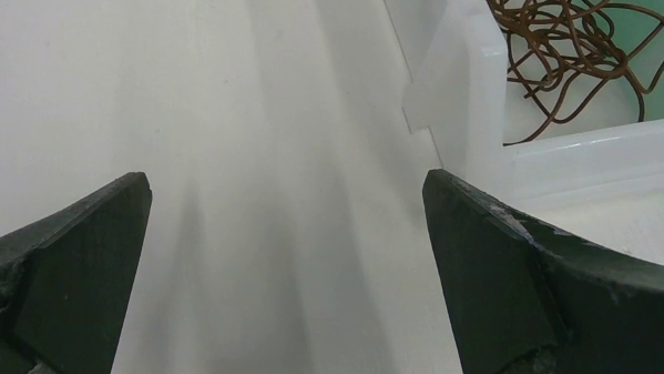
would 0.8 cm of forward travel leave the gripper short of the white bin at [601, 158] yes
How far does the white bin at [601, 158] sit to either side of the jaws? 114 mm to the right
